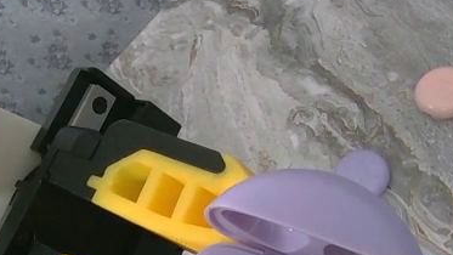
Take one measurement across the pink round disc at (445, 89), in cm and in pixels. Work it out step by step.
Actual span ≈ 4.8 cm
Opposite edges: (445, 67), (445, 118)
Span in the image = 118 - 67 = 51 px
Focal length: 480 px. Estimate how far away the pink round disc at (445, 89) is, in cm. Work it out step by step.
Depth = focal length * actual span / span in the image = 480 * 4.8 / 51 = 45.2 cm
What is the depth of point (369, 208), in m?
0.09
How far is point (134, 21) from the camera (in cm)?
76.0
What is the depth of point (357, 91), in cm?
48.5
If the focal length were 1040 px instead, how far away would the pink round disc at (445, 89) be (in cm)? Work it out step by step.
Depth = focal length * actual span / span in the image = 1040 * 4.8 / 51 = 97.9 cm
